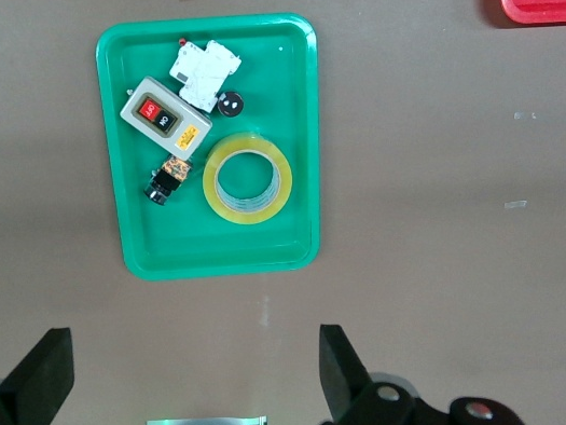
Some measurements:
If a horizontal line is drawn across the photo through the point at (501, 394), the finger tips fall above it.
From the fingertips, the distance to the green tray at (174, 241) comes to 16.7 in.
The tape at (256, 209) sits 14.7 in from the gripper's fingertips.
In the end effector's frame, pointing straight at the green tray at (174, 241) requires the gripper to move down.
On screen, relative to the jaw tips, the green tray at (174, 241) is higher.
